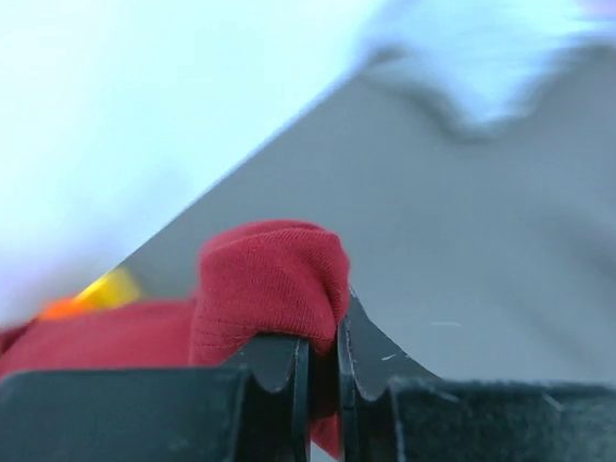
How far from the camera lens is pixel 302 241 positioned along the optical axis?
10.5 centimetres

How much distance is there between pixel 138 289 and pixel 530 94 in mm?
668

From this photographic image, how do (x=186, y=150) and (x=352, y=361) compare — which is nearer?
(x=352, y=361)

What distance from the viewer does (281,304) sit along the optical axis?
0.323 feet

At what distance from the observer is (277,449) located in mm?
52

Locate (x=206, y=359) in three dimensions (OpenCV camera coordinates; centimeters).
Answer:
(-2.4, 3.1, 10.2)

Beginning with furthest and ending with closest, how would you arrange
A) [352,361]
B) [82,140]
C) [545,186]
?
1. [545,186]
2. [82,140]
3. [352,361]

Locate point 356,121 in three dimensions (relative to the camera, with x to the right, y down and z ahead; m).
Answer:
(0.079, -0.178, 0.690)

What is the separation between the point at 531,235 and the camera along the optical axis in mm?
554

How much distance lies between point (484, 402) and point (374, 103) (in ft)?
2.32

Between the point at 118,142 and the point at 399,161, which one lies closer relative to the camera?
the point at 118,142

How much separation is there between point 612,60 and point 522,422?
81.5 cm

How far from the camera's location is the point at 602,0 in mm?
660

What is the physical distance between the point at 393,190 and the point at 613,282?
303 mm

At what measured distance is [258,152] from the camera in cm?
70.1

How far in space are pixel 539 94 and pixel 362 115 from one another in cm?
27.4

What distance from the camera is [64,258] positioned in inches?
23.19

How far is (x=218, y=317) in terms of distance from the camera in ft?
0.33

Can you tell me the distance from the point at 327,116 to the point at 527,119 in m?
0.31

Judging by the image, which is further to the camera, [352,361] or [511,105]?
[511,105]

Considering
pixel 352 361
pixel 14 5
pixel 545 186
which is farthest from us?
pixel 545 186

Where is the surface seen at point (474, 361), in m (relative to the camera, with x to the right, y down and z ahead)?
(0.201, 0.158, 0.502)

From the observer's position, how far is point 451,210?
1.941ft
